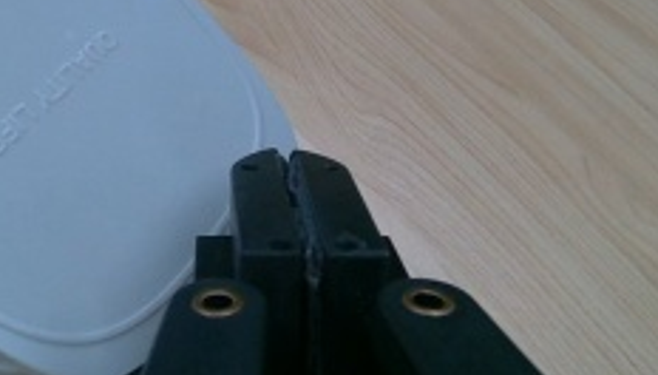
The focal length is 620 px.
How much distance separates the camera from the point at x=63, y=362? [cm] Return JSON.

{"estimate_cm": 8.9}

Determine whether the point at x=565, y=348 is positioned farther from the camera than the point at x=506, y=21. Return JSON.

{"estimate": false}

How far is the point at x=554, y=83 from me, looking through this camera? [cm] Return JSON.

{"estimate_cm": 33.2}

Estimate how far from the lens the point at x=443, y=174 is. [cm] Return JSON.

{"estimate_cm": 28.3}

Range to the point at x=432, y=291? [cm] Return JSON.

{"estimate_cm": 7.6}

